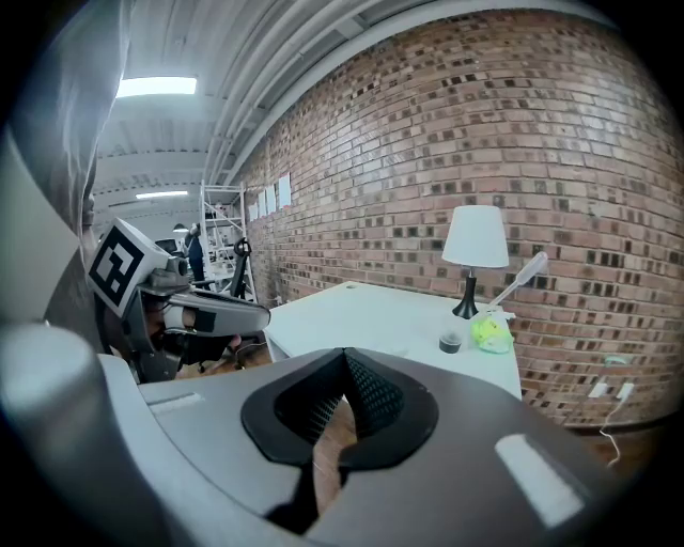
How far does the spot at [390, 240] lie from the point of view of this shot? Give it in meters. -> 0.794 m
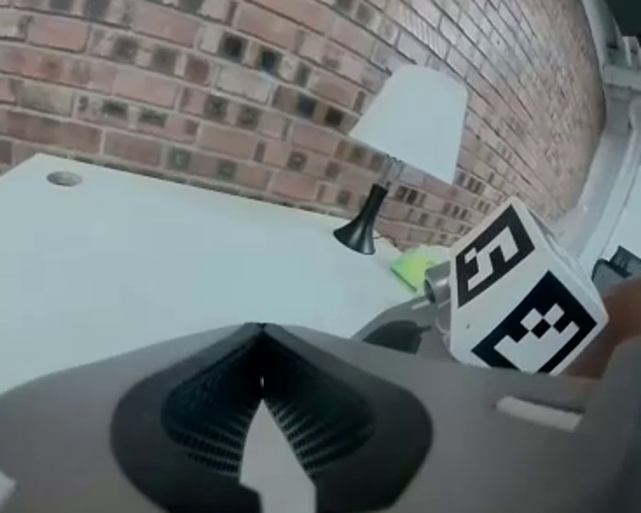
How far does the spot at [226, 199] lie from the point of view of this shot? Give it in meters. -> 0.488 m
